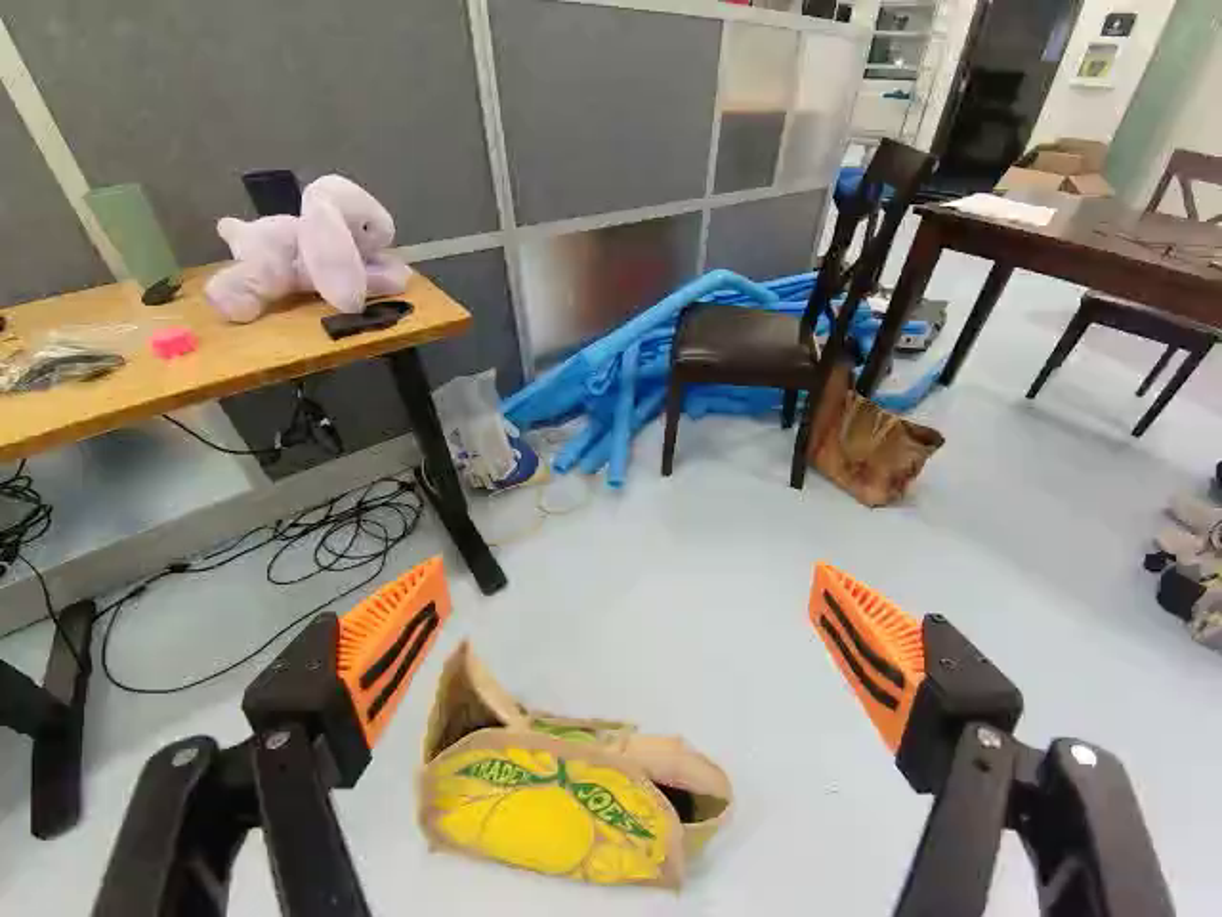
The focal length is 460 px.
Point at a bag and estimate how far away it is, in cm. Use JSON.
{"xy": [867, 449], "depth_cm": 140.0}
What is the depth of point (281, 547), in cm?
130.5
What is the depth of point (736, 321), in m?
1.455
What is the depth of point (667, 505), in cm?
144.4
